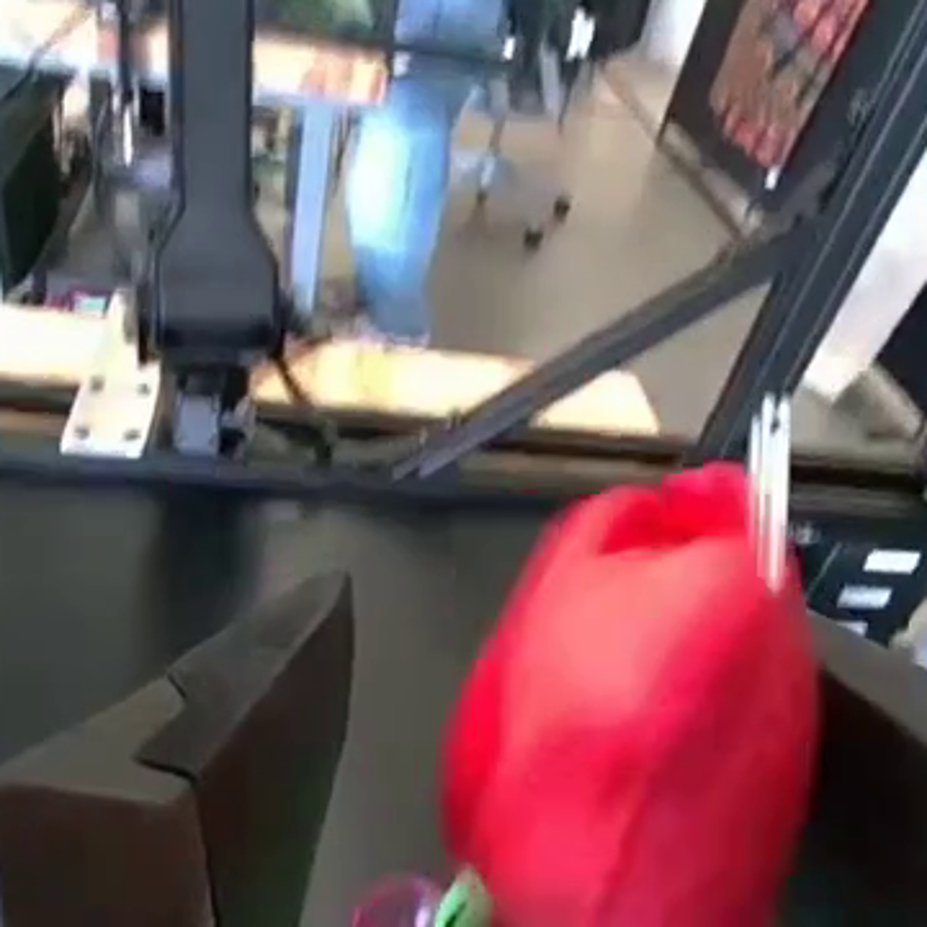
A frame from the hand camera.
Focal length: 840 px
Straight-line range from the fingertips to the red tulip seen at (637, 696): 4 cm.
